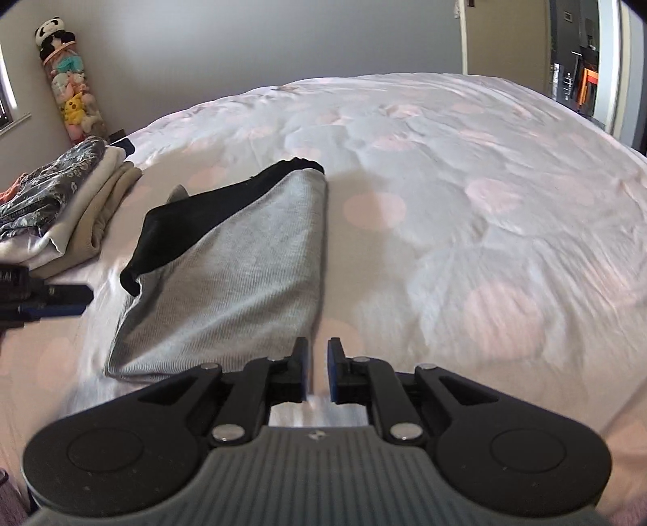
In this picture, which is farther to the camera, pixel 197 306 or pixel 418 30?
pixel 418 30

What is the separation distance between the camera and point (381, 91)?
68.9 centimetres

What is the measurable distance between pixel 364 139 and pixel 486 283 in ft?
1.08

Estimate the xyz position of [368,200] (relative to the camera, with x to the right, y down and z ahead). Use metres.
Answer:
(0.056, -0.080, 0.331)

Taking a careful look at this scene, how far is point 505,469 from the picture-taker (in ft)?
0.13

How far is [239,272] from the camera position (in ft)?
0.83

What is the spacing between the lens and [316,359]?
192 millimetres

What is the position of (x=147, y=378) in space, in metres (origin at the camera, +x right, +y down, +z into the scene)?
(-0.124, 0.077, 0.184)

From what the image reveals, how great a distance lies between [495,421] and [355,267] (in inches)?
8.39

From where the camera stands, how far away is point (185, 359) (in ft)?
0.59

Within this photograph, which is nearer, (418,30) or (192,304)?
(192,304)

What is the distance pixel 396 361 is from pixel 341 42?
5.925ft

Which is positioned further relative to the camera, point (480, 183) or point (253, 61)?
point (253, 61)

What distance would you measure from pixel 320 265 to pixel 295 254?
0.03 meters

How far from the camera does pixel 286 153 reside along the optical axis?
46.2 centimetres

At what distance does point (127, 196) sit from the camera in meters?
0.46

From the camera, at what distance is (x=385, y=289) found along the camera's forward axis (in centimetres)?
24.1
